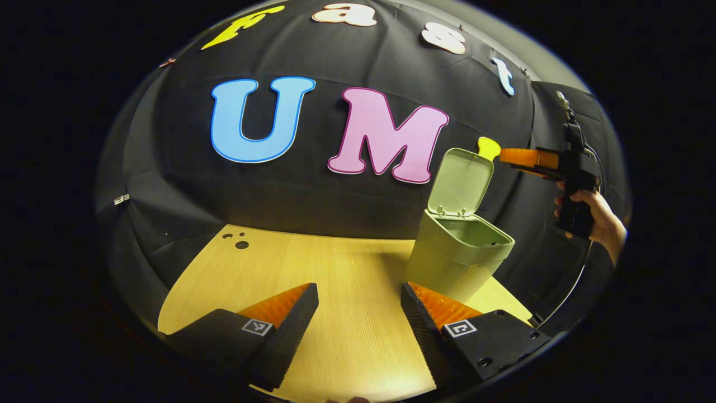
### Tell me the distance from the viewpoint to the spot at (243, 131). Round it.
Around 14 inches

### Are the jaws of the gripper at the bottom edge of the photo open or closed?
Open

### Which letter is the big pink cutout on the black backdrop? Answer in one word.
M

### Which has the larger depth value, the green garbage bin at (456, 252) or the spot at (336, 268)?
The spot at (336, 268)

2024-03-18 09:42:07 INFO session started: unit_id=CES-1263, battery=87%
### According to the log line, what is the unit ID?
The unit ID is CES-1263.

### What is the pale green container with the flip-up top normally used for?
Holding trash

